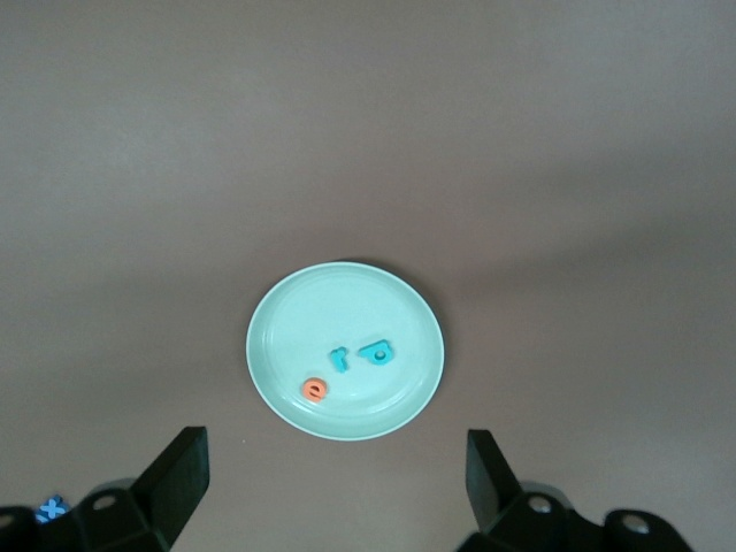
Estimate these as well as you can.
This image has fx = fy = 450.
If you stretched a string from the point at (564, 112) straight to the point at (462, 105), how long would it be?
Somewhere around 0.089 meters.
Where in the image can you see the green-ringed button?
The camera can't see the green-ringed button from here.
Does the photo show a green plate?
Yes
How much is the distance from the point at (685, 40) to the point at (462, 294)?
Looks like 0.286 meters.
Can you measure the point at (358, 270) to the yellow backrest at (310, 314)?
I can't find the yellow backrest in this picture.
